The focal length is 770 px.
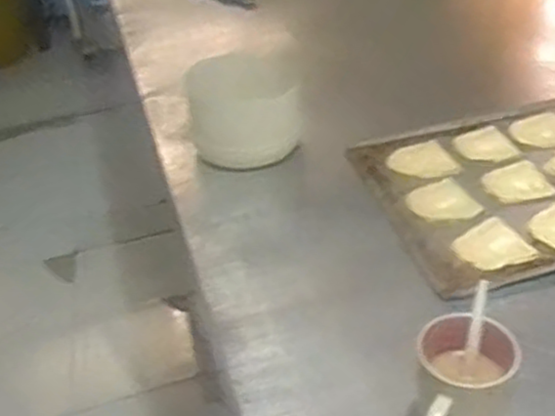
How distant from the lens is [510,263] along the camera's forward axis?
0.894m

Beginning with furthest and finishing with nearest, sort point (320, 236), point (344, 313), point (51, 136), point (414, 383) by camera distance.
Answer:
point (51, 136), point (320, 236), point (344, 313), point (414, 383)

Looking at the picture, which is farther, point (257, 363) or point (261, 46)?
point (261, 46)

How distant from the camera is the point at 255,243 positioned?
3.245ft

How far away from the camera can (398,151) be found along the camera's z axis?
1.081 metres

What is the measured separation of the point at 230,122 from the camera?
108.7cm

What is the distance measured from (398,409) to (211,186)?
1.497 feet

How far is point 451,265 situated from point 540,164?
0.254 meters

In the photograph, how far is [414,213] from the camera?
0.978m

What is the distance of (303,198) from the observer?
1045mm

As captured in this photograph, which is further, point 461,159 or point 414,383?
point 461,159

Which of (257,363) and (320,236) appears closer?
(257,363)

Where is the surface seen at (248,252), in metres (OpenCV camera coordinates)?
(-0.036, 0.056, 0.977)

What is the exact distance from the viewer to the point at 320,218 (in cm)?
100.9

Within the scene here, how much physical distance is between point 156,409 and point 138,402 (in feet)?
0.217

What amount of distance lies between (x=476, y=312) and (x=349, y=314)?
0.190m

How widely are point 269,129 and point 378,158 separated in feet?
0.528

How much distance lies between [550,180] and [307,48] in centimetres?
79.6

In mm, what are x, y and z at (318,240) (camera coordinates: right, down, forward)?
(52, 41, 976)

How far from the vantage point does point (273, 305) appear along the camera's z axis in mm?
877

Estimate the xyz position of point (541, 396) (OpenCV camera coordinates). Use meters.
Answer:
(0.253, 0.181, 0.737)

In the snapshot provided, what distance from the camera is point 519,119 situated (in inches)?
44.69

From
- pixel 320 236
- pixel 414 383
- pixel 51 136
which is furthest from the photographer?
pixel 51 136
